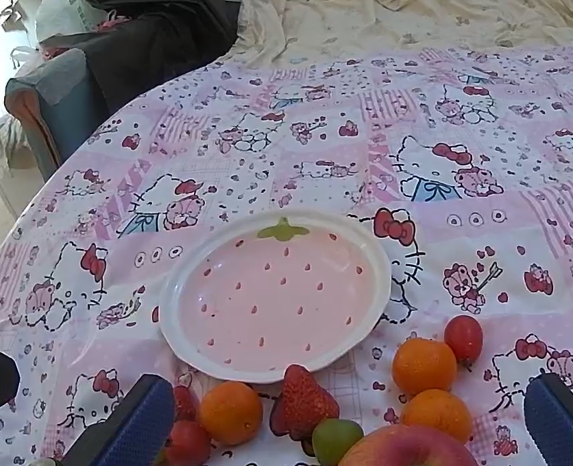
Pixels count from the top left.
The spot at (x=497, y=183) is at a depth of 40.4 centimetres.
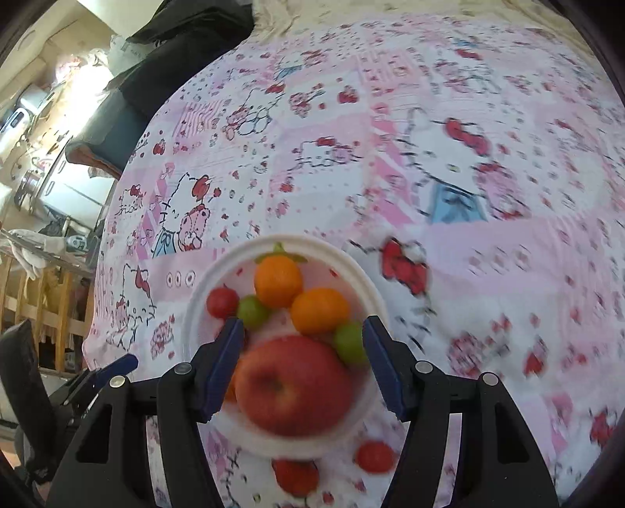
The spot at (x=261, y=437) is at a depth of 16.7 centimetres.
